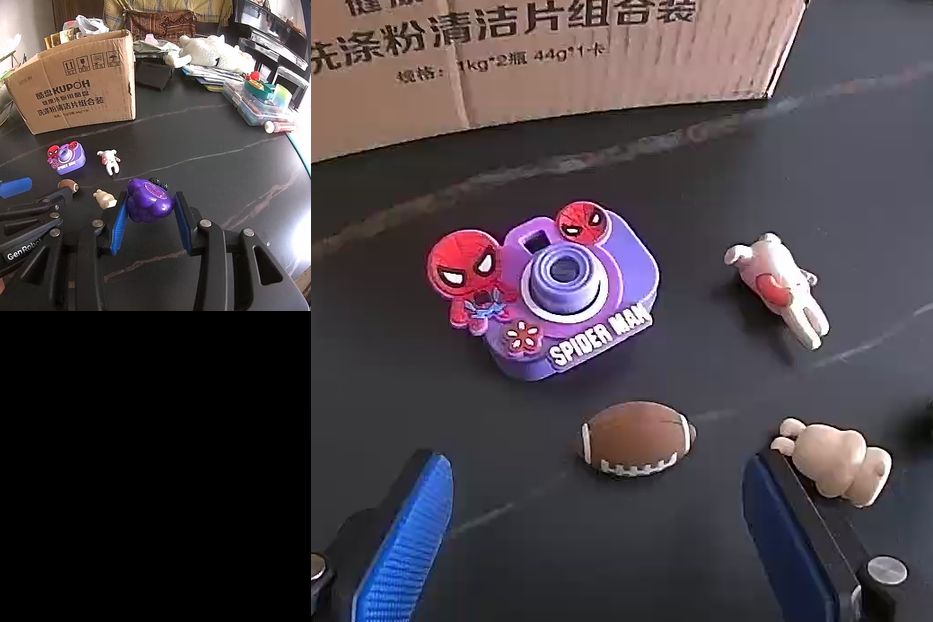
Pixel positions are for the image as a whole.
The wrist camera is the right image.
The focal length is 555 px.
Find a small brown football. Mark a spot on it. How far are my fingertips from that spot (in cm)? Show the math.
Where the fingertips would meet: pixel (595, 459), depth ≈ 13.1 cm
Small brown football: pixel (636, 439), depth ≈ 14.2 cm
Forward = object depth − fingertip depth = 14.2 − 13.1 = 1.1 cm
Right of the fingertips ≈ 1.1 cm
Down from the fingertips ≈ -0.3 cm
Distance = √(forward² + right² + down²) = √(1.1² + 1.1² + (-0.3)²) = 1.6 cm
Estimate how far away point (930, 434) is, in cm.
15.8
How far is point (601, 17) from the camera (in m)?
0.166
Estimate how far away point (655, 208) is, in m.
0.195
